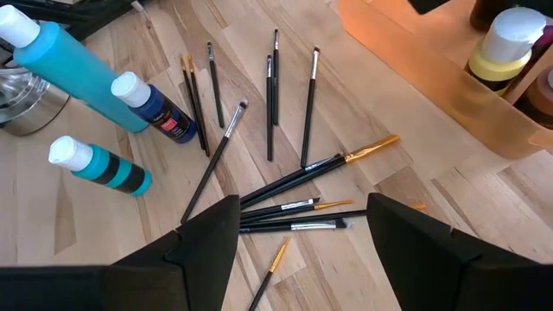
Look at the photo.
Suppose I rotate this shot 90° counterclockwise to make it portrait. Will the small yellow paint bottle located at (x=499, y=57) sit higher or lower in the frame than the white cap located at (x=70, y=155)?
higher
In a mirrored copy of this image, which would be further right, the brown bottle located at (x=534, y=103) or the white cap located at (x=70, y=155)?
the white cap
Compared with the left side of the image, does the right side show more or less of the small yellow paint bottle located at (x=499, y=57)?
more
